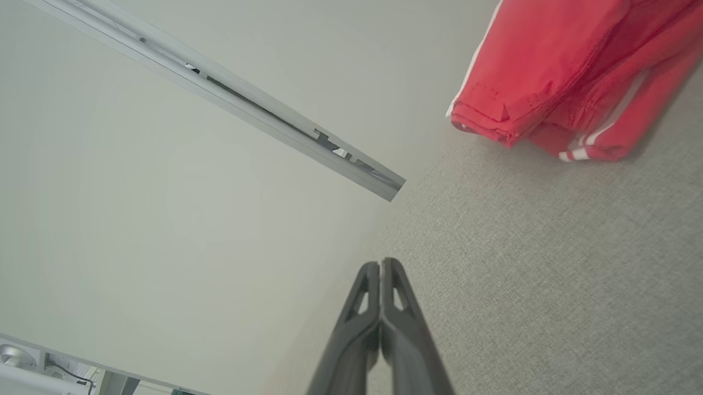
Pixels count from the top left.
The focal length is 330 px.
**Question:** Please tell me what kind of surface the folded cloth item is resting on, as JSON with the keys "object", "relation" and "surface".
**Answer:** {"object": "red folded cloth with white trim", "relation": "on", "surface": "grey speckled surface"}

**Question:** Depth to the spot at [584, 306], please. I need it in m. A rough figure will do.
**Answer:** 0.16 m

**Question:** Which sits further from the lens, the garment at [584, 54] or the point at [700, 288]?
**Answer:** The garment at [584, 54]

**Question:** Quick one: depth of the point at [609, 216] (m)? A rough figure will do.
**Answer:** 0.17 m

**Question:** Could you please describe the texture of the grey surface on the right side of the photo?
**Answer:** It has a fine, speckled texture.

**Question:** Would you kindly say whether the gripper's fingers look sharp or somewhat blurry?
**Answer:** The gripper's fingers look somewhat blurry.

